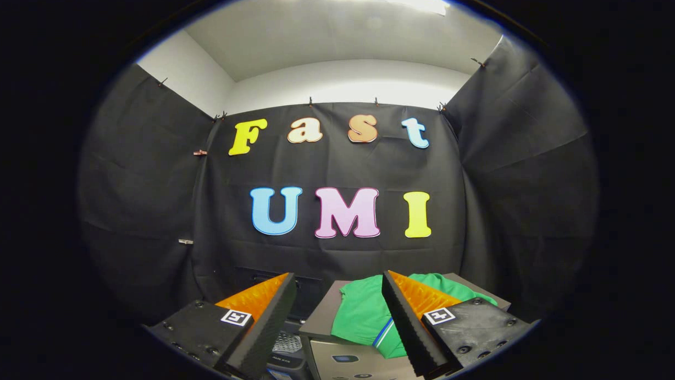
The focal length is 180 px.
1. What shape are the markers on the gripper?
The markers are square.
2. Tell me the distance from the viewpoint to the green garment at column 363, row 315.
About 24.9 cm.
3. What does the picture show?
It shows a gripper in front of a green cloth item, with colourful "Fast UMI" letters on a black cloth backdrop.
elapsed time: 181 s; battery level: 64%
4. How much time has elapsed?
The elapsed time is 181 s.
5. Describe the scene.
A fisheye view shows black cloth hung around a space, with colourful letters spelling "Fast UMI" on it. Two gripper fingers with orange parts and black-and-white square markers reach in from below. Between and behind them is a bunched green fabric item on a grey surface.
